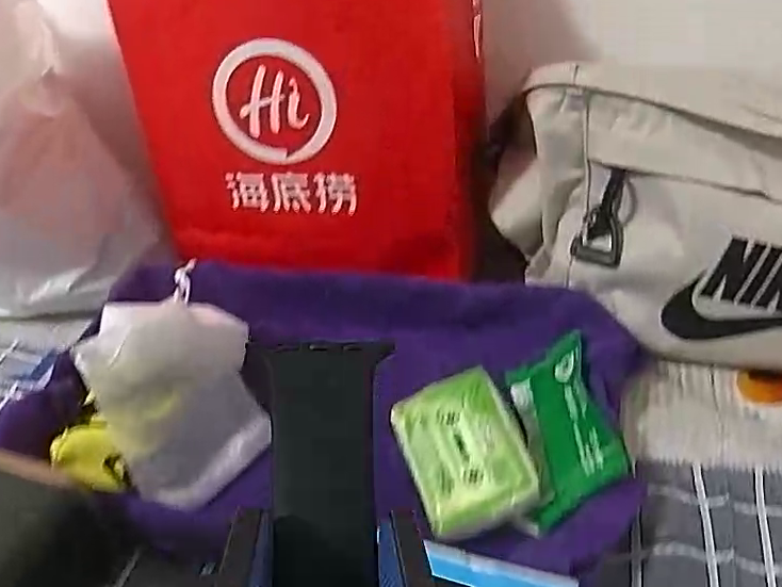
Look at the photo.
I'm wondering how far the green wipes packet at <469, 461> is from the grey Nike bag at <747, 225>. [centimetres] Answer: 22.1 centimetres
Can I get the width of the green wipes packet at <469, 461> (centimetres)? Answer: 5.7 centimetres
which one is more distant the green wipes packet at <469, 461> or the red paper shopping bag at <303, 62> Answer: the red paper shopping bag
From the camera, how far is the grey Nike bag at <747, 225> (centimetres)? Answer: 32.4 centimetres
